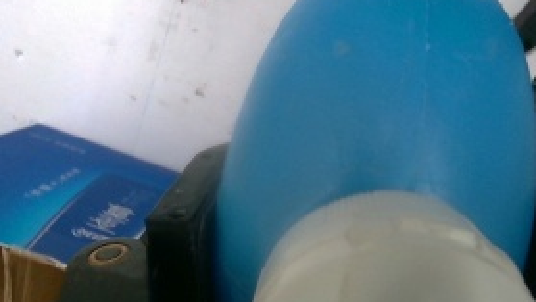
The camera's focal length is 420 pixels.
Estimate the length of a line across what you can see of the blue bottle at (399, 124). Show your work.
True span ≈ 6.2 cm
Edges: (223, 177), (529, 86)
Span in the image = √((529 - 223)² + (177 - 86)²) = 319 px
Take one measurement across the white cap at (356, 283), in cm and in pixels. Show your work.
True span ≈ 3.5 cm
Edges: (260, 283), (523, 283)
Span in the image = 523 - 260 = 263 px
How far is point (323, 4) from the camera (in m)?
0.083
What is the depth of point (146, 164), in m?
0.368
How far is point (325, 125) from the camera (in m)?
0.072
